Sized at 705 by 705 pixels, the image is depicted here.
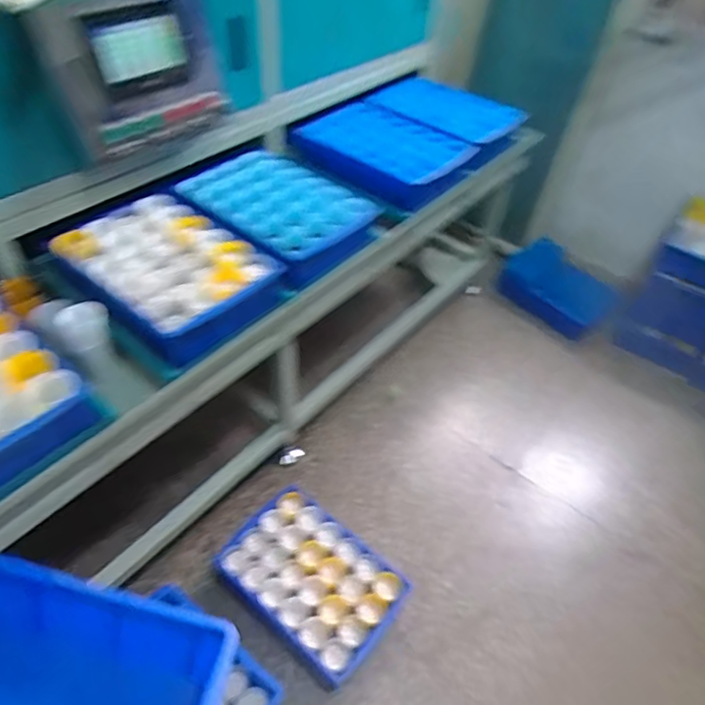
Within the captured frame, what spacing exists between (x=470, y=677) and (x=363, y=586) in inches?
12.26

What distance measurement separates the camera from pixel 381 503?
1511mm

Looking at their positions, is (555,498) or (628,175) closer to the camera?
(555,498)

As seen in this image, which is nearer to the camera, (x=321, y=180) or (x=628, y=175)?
(x=321, y=180)

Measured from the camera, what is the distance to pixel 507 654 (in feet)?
4.101

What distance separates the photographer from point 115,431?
2.894ft

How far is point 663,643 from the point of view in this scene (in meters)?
1.253

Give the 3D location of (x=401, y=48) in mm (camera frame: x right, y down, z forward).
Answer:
(152, -951, 1680)

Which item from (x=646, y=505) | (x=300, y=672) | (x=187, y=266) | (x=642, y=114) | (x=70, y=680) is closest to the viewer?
(x=70, y=680)

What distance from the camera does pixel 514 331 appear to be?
6.420 ft

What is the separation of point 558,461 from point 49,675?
1.412m

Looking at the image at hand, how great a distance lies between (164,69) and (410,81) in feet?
3.145

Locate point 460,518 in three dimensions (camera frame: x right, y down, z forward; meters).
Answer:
(0.298, 0.457, 1.483)

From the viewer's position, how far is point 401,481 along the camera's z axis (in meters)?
1.558

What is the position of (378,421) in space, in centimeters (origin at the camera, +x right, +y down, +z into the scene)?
(8.2, 21.5, 167.6)

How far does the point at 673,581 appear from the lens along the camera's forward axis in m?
1.350

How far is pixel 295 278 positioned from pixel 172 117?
1.355ft

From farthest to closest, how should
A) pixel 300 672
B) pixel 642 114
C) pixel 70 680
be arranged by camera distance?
pixel 642 114 → pixel 300 672 → pixel 70 680

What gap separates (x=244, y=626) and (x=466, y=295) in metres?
1.355

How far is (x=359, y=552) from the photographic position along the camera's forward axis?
1.303 metres

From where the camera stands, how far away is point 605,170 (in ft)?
6.099

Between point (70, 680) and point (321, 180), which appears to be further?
point (321, 180)

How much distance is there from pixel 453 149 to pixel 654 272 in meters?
0.965
